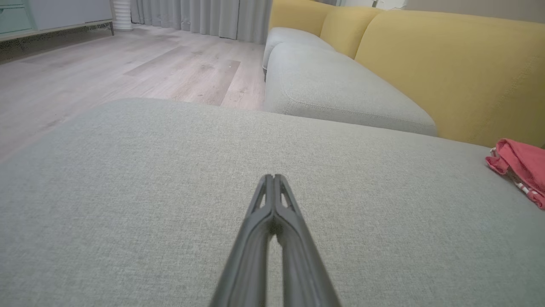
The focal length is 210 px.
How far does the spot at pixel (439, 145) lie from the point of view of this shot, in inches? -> Roughly 16.6 in from the viewpoint.
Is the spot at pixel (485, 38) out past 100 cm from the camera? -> No.
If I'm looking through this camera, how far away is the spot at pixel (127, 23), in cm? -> 252.9 cm, roughly.
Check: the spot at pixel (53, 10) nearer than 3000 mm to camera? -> Yes.
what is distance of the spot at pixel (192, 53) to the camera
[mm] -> 2144 mm or so.
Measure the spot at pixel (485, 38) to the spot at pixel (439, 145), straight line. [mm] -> Roughly 516 mm.
